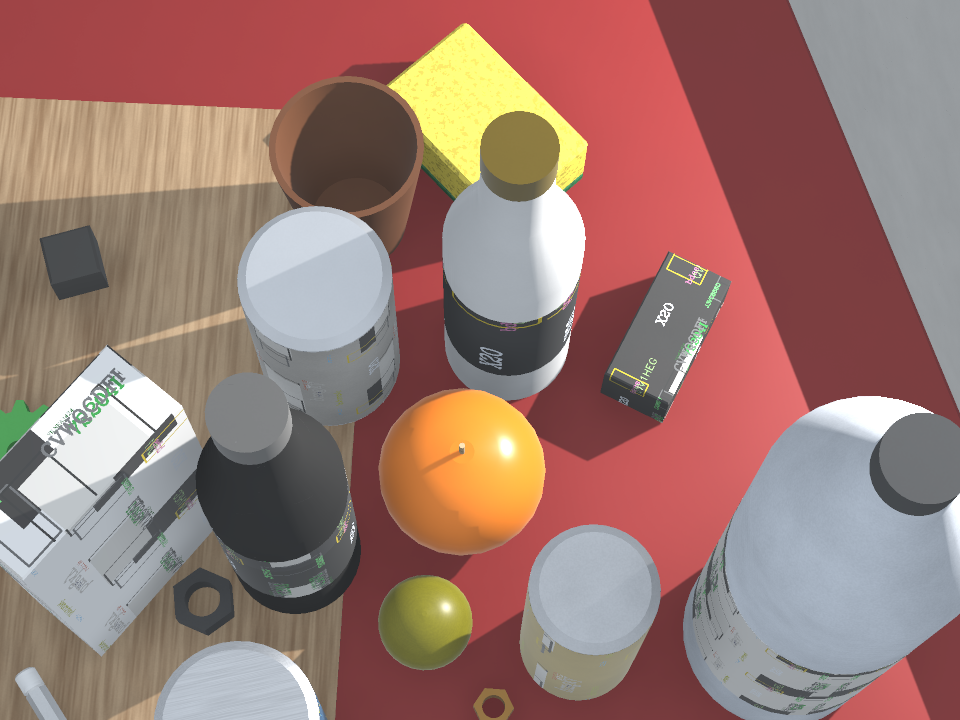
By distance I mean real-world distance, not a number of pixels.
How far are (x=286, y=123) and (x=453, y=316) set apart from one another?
0.392 ft

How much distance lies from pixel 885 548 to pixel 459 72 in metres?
0.395

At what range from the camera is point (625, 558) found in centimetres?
80.0

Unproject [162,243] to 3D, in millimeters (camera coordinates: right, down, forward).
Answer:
(-156, -57, 982)

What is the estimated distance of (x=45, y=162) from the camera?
994mm

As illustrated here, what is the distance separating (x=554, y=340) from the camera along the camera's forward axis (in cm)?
89.6

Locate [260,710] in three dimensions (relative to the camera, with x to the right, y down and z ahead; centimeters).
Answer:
(-8.7, 13.9, 79.1)

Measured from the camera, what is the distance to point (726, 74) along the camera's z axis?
101.3 centimetres

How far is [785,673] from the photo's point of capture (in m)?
0.789

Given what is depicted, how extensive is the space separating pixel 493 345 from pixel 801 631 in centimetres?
22.3

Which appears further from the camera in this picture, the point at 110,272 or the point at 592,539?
the point at 110,272

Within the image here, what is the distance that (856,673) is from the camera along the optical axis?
2.511 feet

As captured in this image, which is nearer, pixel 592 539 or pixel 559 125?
pixel 592 539

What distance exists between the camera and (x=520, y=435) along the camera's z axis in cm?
89.2

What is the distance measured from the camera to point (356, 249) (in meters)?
0.851

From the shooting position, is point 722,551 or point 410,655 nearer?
point 722,551

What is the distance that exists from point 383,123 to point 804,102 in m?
0.223
